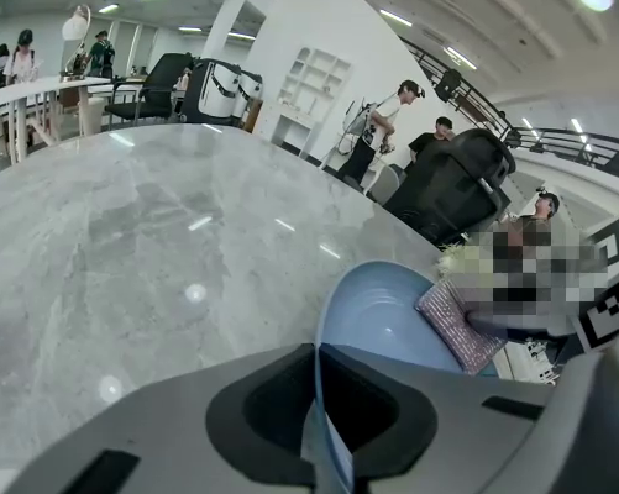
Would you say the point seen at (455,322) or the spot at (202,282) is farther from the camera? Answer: point seen at (455,322)
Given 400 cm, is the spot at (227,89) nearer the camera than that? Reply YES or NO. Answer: YES
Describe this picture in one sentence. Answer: A gripper with dark jaws is at the rim of a blue dish on a shiny grey marbled surface, with a textured pinkish item by the dish and several people, black chairs and white shelves in a large indoor room behind.
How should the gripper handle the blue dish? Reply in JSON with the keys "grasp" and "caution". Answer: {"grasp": "Pinch the rim between the two jaws and keep a steady hold while moving it.", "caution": "Keep the dish level when lifting, so that anything resting in or against it doesn't slide off."}
